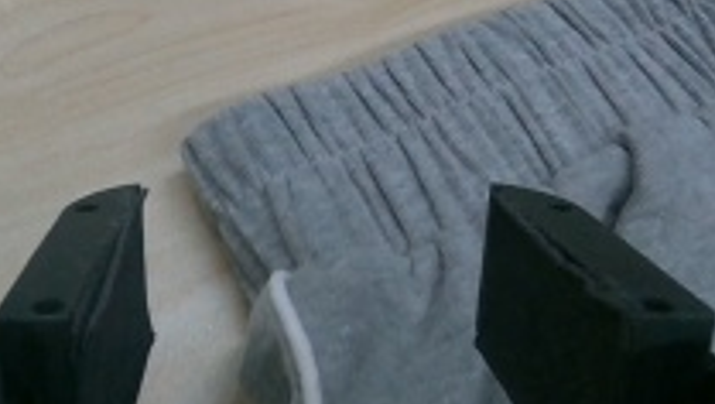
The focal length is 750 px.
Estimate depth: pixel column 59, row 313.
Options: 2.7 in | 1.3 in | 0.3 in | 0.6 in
2.7 in
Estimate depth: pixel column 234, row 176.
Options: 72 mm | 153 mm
153 mm
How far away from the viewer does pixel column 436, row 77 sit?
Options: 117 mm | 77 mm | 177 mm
177 mm
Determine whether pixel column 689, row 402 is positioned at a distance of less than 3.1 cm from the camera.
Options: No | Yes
No
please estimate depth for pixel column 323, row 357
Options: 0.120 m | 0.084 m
0.120 m
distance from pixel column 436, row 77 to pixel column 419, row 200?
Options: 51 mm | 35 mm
35 mm
